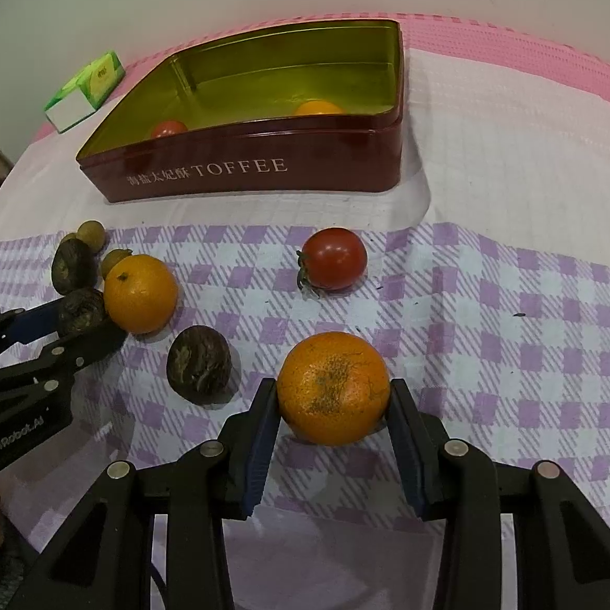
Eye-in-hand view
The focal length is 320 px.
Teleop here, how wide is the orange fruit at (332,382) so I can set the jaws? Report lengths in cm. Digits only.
3.9
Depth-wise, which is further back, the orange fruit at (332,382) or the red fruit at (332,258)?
red fruit
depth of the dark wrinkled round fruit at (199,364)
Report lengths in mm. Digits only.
121
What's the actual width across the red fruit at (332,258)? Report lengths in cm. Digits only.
2.9
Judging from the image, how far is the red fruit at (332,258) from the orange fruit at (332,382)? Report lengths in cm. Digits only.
5.4
